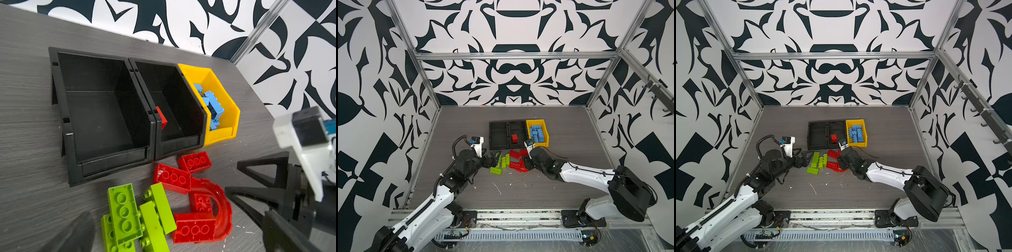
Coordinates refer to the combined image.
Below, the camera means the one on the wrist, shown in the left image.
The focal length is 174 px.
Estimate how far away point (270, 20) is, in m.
0.747
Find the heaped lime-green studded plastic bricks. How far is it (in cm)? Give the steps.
Location: (137, 224)
Edges: (111, 216), (138, 211)
Span in pixels = sqrt((138 - 111)**2 + (216 - 211)**2) = 27 px
Actual span ~ 3.4 cm
Depth = focal length * actual span / span in pixels = 174 * 3.4 / 27 = 21.9 cm
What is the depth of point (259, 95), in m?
0.815
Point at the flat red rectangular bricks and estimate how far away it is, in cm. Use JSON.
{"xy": [171, 177], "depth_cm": 30.7}
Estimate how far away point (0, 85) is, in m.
0.276
